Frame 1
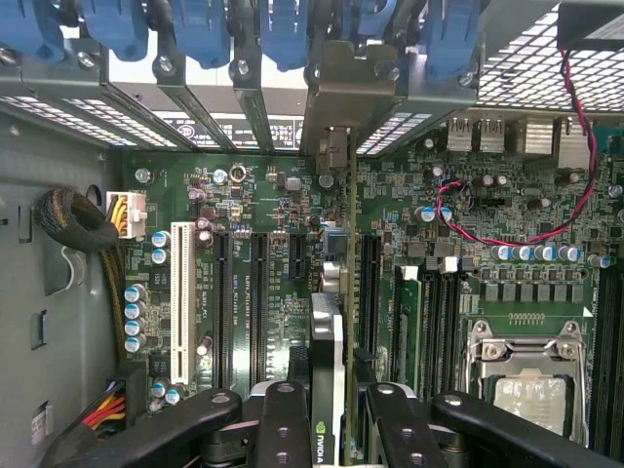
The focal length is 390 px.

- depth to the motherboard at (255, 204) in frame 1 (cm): 21.3
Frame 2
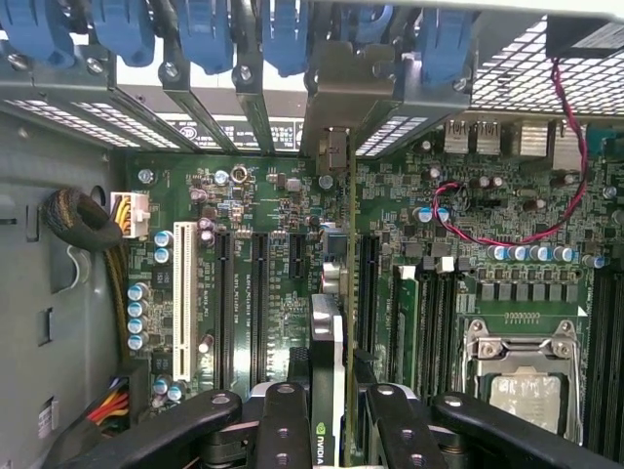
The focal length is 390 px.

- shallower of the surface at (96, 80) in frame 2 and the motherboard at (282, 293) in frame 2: surface at (96, 80) in frame 2
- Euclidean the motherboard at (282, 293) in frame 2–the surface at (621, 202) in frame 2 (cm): 21.1
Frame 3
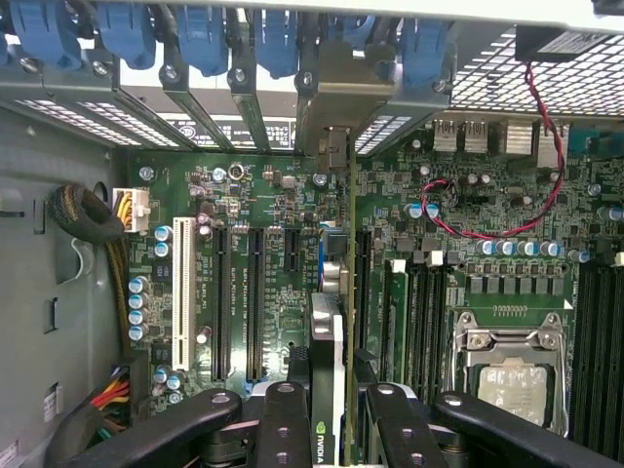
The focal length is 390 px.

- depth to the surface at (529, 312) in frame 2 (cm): 22.8
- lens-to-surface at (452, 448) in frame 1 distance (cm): 9.2
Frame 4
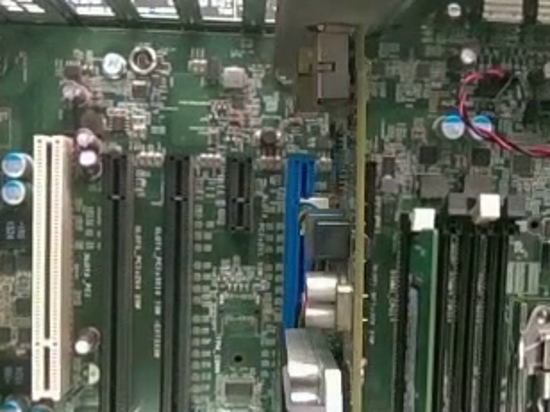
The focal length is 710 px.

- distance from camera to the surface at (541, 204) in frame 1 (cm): 21.7
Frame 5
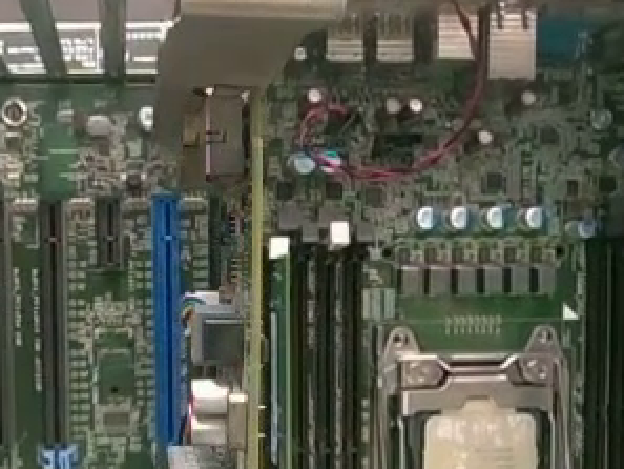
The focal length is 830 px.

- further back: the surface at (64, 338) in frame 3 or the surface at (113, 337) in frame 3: surface at (113, 337) in frame 3
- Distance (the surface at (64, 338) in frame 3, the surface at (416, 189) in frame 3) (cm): 19.9
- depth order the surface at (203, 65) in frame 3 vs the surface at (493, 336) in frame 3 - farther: surface at (493, 336) in frame 3
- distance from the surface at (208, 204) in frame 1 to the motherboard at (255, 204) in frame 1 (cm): 2.5
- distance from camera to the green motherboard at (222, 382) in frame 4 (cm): 24.2
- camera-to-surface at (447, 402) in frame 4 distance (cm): 24.3
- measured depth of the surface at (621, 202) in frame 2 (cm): 22.9
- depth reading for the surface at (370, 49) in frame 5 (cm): 30.7
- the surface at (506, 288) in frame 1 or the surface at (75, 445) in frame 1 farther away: surface at (506, 288) in frame 1
